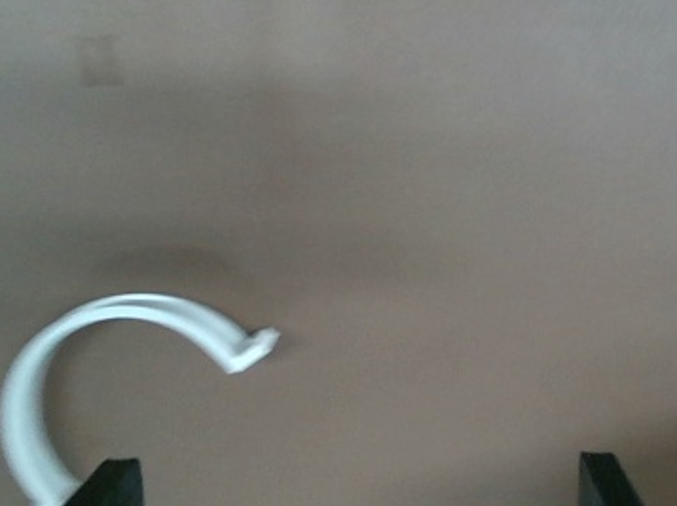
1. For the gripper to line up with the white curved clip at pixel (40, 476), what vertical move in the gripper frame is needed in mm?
142 mm down
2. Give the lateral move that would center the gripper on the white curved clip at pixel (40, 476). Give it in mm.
223 mm to the left
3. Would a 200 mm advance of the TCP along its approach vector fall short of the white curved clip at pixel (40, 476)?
Yep
